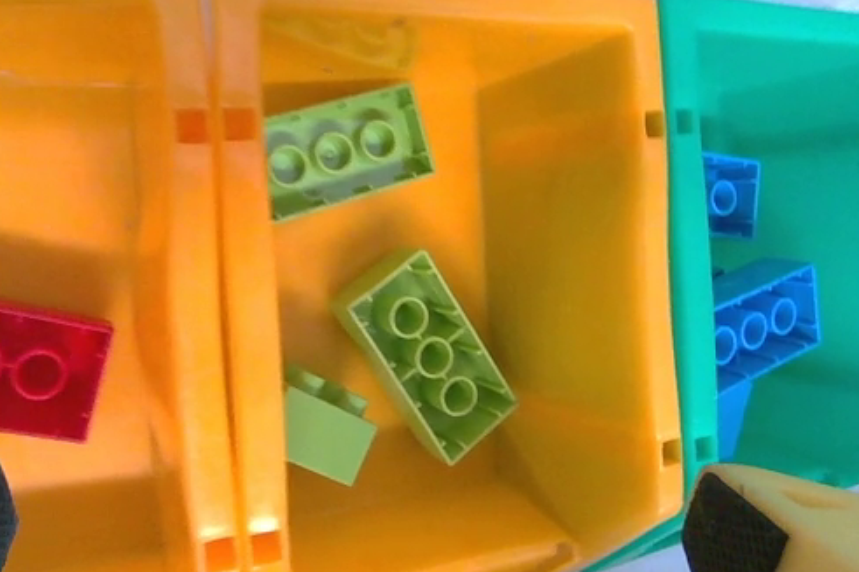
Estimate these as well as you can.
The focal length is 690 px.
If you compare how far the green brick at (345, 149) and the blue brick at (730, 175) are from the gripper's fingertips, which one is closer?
The green brick.
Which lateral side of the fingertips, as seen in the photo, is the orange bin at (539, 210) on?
Right.
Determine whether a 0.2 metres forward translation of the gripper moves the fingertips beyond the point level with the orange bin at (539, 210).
Yes.
